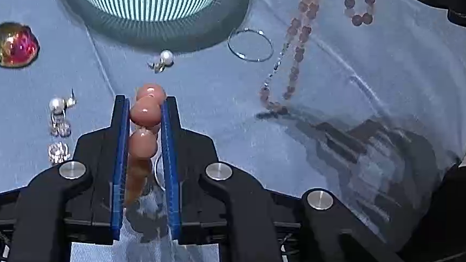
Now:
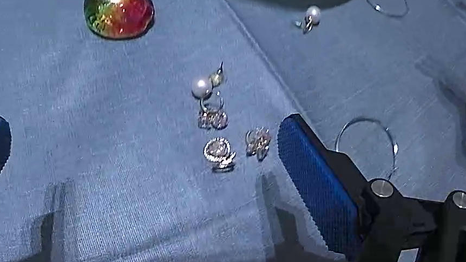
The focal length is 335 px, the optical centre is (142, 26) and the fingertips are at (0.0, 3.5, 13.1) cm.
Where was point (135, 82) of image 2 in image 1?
[13, 99]
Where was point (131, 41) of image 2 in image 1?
[18, 70]
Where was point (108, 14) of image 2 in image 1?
[3, 49]
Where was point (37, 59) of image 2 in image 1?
out of view
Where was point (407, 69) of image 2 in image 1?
[246, 103]
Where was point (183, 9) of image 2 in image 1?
[61, 48]
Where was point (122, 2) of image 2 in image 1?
[13, 41]
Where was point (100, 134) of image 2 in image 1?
out of view
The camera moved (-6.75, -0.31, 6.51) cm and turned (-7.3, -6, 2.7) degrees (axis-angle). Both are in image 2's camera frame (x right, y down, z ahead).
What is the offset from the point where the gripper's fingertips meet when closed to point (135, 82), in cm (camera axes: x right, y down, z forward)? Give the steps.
Match in image 1: (13, 99)
Lens distortion: too large to triangulate
Estimated depth ≈ 19.0 cm
Right of the camera = (x − centre x) × depth ÷ focal length = (135 − 142) × 19.0 ÷ 335 = -0.4 cm
Down from the camera = (y − centre y) × depth ÷ focal length = (82 − 26) × 19.0 ÷ 335 = 3.2 cm
Offset = (right, down, depth) − fingertips = (-0.4, 3.2, 19.0) − (0.0, 3.5, 13.1) = (-0.4, -0.3, 5.9) cm
Between the fingers? no
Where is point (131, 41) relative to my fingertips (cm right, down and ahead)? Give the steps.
Match in image 1: (18, 70)
Lens distortion: too large to triangulate
Estimated depth ≈ 21.0 cm
Right of the camera = (x − centre x) × depth ÷ focal length = (131 − 142) × 21.0 ÷ 335 = -0.7 cm
Down from the camera = (y − centre y) × depth ÷ focal length = (41 − 26) × 21.0 ÷ 335 = 0.9 cm
Offset = (right, down, depth) − fingertips = (-0.7, 0.9, 21.0) − (0.0, 3.5, 13.1) = (-0.7, -2.6, 7.9) cm
Between the fingers? no
